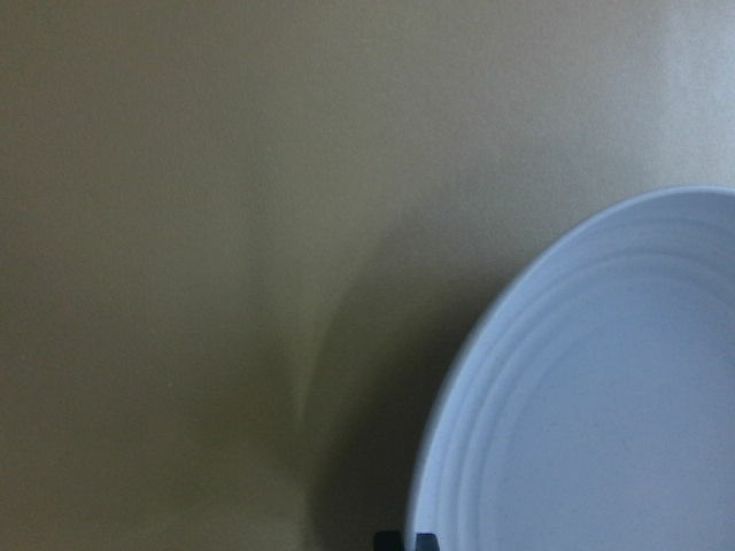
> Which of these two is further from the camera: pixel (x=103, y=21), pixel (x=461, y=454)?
pixel (x=461, y=454)
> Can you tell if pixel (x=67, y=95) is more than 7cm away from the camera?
yep
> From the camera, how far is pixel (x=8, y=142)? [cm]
around 13.8cm
